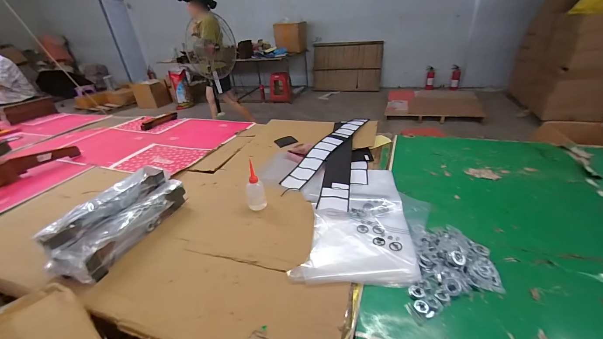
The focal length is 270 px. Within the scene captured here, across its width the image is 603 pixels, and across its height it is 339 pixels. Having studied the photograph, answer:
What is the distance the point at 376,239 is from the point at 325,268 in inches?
6.84

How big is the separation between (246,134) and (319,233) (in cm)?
77.3

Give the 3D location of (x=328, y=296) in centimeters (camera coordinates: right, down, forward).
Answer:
(6.1, 28.7, 60.8)

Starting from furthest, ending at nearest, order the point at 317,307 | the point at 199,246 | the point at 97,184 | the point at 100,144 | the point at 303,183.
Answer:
the point at 100,144 → the point at 97,184 → the point at 303,183 → the point at 199,246 → the point at 317,307

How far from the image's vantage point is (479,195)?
88.3 cm

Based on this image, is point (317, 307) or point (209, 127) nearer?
point (317, 307)

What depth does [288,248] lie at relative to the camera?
0.743m

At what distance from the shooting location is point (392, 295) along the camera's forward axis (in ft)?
1.997

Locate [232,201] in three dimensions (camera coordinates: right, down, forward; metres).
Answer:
(-0.238, 0.110, 0.925)

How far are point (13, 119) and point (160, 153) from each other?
4.550ft

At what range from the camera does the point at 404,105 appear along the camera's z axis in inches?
102.75

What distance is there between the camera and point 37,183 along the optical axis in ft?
3.667

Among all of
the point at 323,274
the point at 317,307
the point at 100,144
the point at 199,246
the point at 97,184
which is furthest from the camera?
the point at 100,144

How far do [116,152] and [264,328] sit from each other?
1201 millimetres

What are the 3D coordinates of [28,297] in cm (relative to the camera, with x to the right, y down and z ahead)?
(-56.1, 26.2, 55.3)

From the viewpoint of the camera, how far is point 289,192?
945 millimetres

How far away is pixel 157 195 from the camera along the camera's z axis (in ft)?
2.739

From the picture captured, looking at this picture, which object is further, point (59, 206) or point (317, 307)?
point (59, 206)

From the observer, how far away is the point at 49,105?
6.525ft

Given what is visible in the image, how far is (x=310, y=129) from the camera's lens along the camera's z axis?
1.337 meters

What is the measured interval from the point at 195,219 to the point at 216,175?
0.238 m

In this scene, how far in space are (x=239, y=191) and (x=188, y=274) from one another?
340mm

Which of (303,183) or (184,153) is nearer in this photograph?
(303,183)
